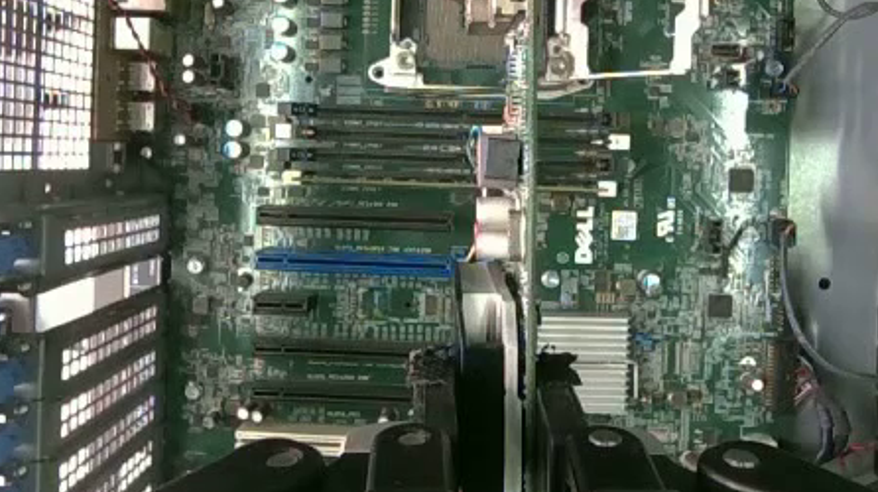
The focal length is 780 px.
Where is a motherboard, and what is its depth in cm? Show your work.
Location: (333, 152)
Edge pixels: (152, 145), (786, 147)
Size in the image = sqrt((786 - 152)^2 + (147 - 145)^2) = 634 px
Physical size ≈ 29.3 cm
Depth = focal length * physical size / size in the image = 780 * 29.3 / 634 = 36.0 cm
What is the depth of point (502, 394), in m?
0.140
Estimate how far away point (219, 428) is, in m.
0.361
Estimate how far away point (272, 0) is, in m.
0.360
